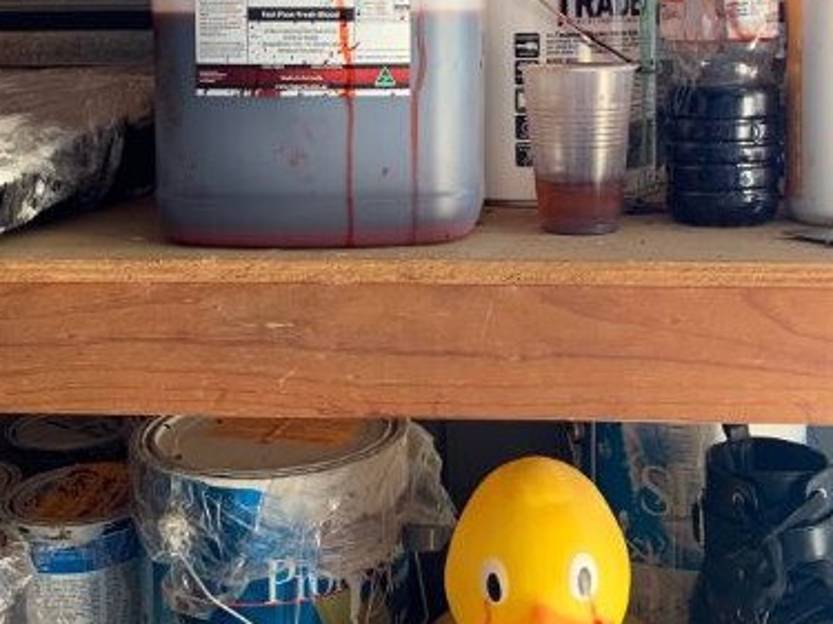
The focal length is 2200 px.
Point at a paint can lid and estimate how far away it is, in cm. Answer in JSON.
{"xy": [258, 445], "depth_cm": 137.6}
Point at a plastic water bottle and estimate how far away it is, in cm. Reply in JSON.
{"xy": [720, 47], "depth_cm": 129.0}
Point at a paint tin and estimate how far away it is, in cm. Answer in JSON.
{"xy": [272, 591], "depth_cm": 130.4}
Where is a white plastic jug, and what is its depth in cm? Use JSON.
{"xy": [316, 16], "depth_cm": 117.3}
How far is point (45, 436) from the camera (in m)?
1.55
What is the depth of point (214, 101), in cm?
119.0
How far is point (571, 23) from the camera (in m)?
1.34
